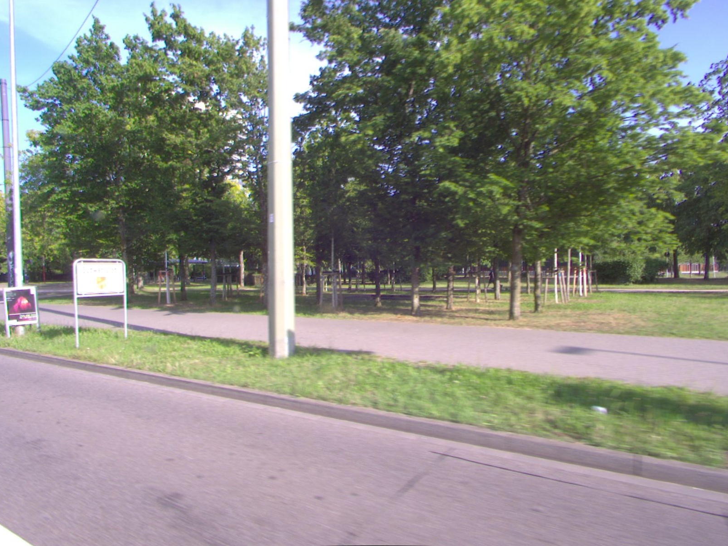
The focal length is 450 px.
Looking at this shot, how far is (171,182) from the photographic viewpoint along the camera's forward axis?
19.6 m

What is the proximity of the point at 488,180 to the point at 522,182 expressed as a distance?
983 millimetres

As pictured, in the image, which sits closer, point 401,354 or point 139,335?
point 401,354

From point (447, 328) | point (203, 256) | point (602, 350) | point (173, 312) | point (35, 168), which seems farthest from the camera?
point (35, 168)

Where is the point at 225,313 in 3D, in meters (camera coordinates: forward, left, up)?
(14.42, 4.42, -1.25)

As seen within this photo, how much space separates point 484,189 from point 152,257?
1840cm

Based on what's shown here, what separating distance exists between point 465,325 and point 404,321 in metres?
1.68

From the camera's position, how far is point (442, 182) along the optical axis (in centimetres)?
1083

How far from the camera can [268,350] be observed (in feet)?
25.7

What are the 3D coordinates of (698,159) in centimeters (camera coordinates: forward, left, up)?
(871, -661, 215)

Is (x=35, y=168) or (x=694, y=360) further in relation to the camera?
(x=35, y=168)

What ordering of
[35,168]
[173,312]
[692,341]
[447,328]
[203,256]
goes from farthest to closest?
1. [35,168]
2. [203,256]
3. [173,312]
4. [447,328]
5. [692,341]

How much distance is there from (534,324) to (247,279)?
4692cm

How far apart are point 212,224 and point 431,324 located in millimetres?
10210

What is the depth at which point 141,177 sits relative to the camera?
20822 mm

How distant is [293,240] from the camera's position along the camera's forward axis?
24.9 ft

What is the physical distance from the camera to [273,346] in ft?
24.6

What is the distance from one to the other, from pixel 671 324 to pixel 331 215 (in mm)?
9941

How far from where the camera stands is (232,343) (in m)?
8.77

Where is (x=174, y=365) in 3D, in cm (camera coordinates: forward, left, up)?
(734, 309, -145)

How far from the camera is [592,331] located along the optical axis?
30.8ft

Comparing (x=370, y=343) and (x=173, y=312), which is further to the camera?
(x=173, y=312)

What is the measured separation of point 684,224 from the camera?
38.6 meters
